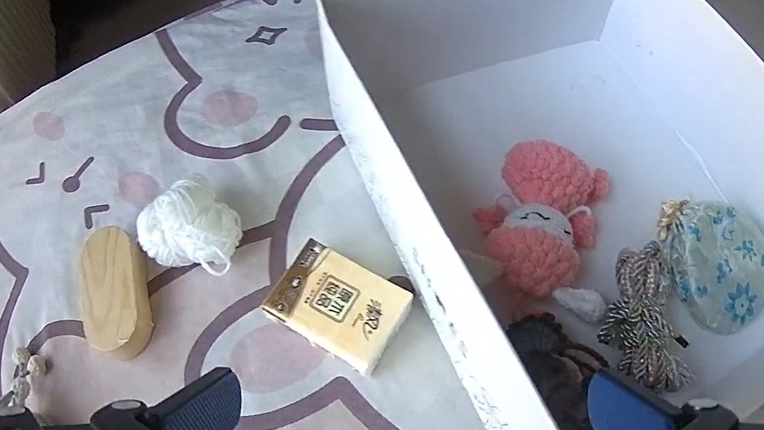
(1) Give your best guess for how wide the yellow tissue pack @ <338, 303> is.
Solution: Approx. 7.3 cm
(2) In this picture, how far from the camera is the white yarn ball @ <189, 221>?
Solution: Approx. 29.6 cm
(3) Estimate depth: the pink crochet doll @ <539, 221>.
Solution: Approx. 29.5 cm
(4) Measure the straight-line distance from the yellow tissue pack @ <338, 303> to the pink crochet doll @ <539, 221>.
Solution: Approx. 12.1 cm
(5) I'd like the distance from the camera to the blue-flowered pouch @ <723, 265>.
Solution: Approx. 31.7 cm
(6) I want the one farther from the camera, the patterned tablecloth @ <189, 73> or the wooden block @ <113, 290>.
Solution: The patterned tablecloth
